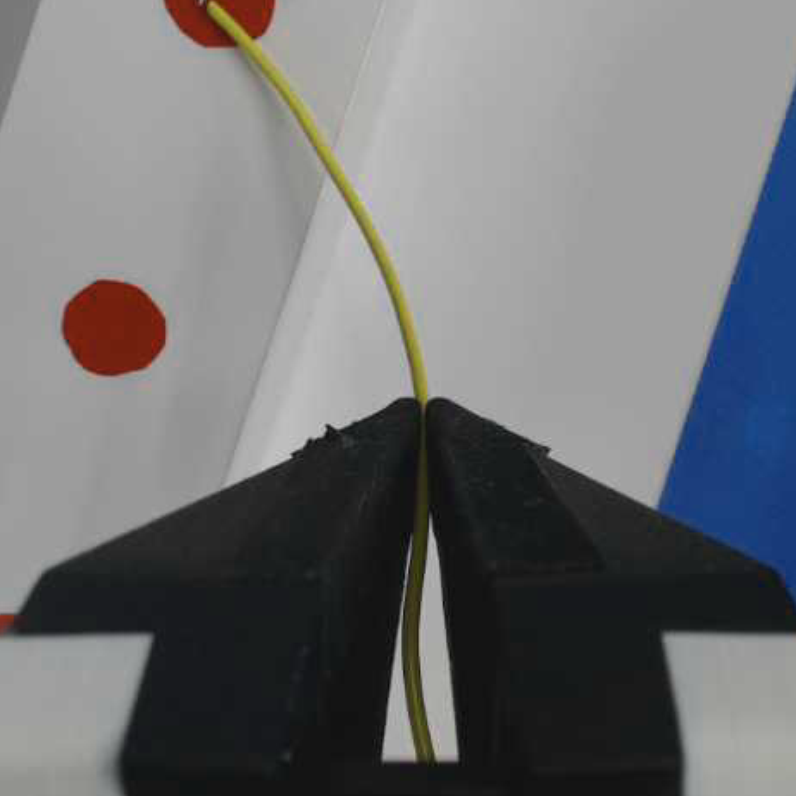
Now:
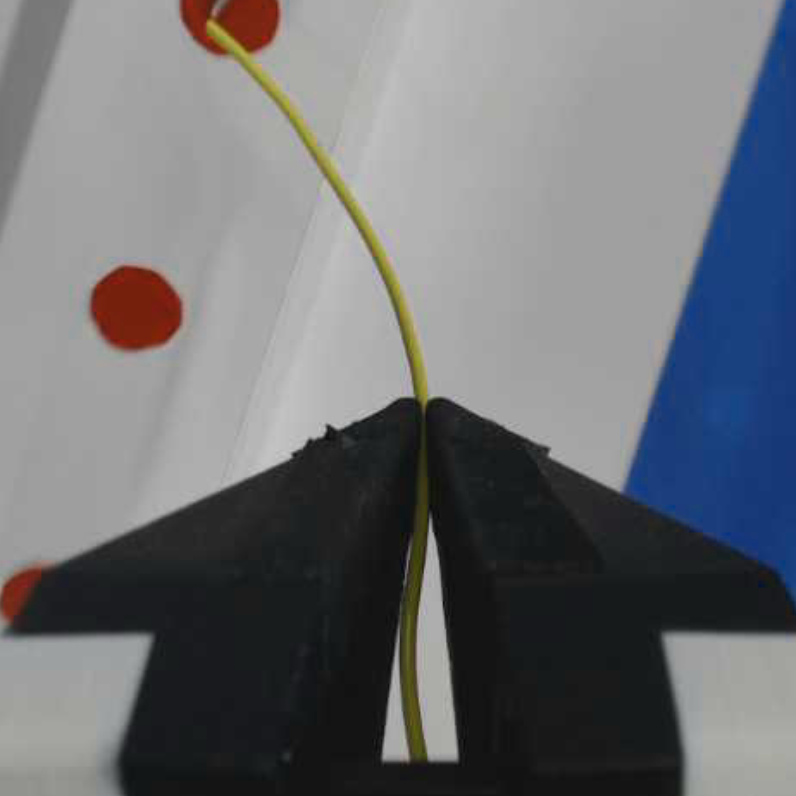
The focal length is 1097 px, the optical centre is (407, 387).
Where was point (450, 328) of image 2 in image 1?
[464, 342]
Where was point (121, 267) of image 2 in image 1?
[98, 282]
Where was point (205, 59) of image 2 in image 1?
[193, 49]
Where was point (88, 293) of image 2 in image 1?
[61, 311]
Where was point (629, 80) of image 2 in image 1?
[665, 66]
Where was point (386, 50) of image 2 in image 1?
[394, 36]
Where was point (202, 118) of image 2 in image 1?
[186, 114]
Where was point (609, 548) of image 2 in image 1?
on the gripper
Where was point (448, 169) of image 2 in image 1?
[463, 168]
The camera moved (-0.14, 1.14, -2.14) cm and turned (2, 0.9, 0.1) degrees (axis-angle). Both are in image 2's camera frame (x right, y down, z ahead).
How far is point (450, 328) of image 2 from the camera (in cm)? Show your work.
In image 1: (464, 342)
Lens distortion: small
Without the rotation = (464, 342) rotated by (-2, -0.9, -0.1) degrees = (447, 380)
Shift in y = 380 - 328 = 52 px
Pixels from centre = 380 - 387 = -7 px
Depth = (focal length × move down - pixels from centre × move ahead) / shift = (1097 × 1.14 - (-7) × (-2.14)) / 52 = (1250.58 - 14.98) / 52 = 1235.6 / 52 = 23.8 cm
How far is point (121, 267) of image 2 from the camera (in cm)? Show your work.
In image 1: (98, 282)
Lens distortion: small
Without the rotation = (98, 282) rotated by (-2, -0.9, -0.1) degrees = (80, 321)
Shift in y = 321 - 267 = 54 px
Pixels from centre = 321 - 387 = -66 px
Depth = (focal length × move down - pixels from centre × move ahead) / shift = (1097 × 1.14 - (-66) × (-2.14)) / 54 = (1250.58 - 141.24) / 54 = 1109.34 / 54 = 20.5 cm
